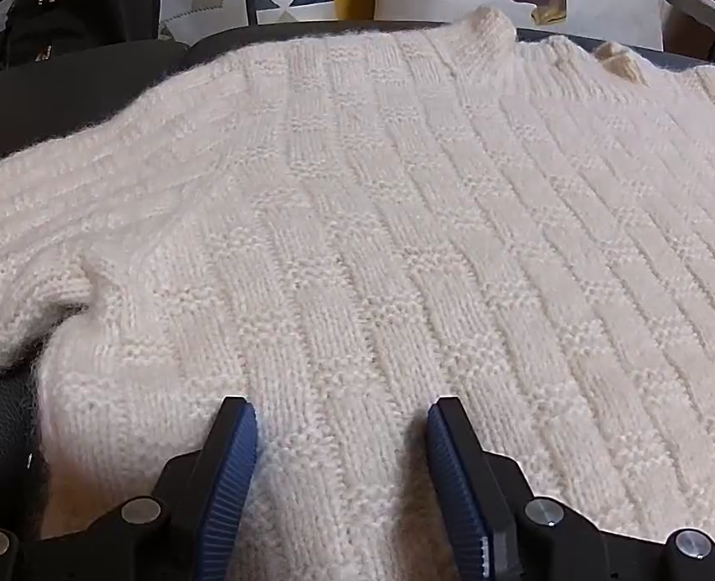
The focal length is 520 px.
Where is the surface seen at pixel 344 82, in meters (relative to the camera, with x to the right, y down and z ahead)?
(-0.006, -0.099, 0.232)

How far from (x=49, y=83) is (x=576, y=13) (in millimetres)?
714

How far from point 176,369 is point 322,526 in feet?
0.172

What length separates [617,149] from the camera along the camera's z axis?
213 mm

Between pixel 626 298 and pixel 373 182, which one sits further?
pixel 373 182

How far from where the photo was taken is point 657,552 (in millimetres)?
69

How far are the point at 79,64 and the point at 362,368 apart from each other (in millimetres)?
332

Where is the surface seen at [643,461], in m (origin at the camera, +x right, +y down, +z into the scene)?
(0.073, 0.043, 0.112)

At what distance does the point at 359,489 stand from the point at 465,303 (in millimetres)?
62

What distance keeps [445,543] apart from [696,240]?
0.513 ft

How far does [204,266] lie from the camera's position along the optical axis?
0.148 metres

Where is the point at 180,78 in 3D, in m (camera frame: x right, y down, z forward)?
(-0.087, -0.105, 0.230)

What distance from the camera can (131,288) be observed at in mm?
135

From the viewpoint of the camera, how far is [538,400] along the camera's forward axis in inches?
4.89

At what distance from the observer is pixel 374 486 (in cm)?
10.9

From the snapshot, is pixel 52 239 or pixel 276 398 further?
pixel 52 239

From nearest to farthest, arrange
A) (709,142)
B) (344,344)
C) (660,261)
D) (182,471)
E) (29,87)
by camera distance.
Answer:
(182,471), (344,344), (660,261), (709,142), (29,87)

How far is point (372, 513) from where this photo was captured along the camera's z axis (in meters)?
0.105

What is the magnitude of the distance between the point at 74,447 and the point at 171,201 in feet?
0.306

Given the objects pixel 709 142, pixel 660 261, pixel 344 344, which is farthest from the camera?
pixel 709 142

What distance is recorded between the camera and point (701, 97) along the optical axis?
10.60 inches

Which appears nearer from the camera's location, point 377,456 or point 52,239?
point 377,456

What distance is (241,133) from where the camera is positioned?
0.203 m
